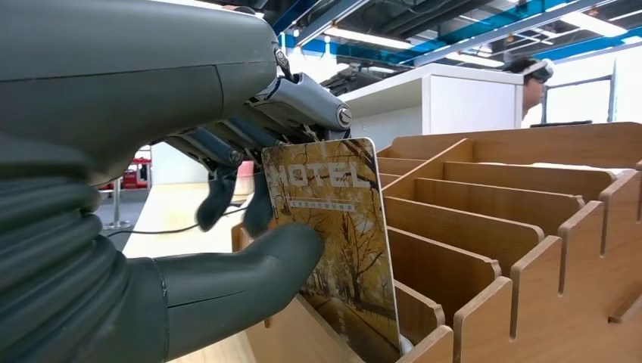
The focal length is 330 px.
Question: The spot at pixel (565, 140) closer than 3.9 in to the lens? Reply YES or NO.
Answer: NO

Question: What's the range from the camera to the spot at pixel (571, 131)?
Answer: 6.7 in from the camera.

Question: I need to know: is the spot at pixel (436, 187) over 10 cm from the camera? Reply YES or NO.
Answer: YES

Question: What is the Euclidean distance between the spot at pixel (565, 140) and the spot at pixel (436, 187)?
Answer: About 2.8 in, straight-line.

